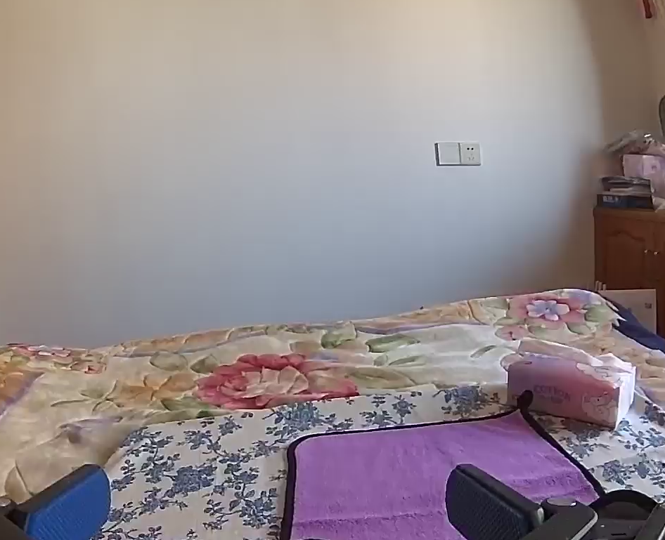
line length pixel (x=47, y=121) to pixel (x=121, y=319) (meters): 0.8
viewer distance to pixel (x=218, y=22) (meters): 1.7
pixel (x=121, y=319) camera range (meters): 1.8
pixel (x=538, y=259) distance from viewpoint (meters): 2.0
nearer of pixel (x=641, y=230) and pixel (x=212, y=373): pixel (x=212, y=373)
pixel (x=47, y=121) depth from viewpoint (meters): 1.7
camera range to pixel (x=117, y=331) (meters): 1.8
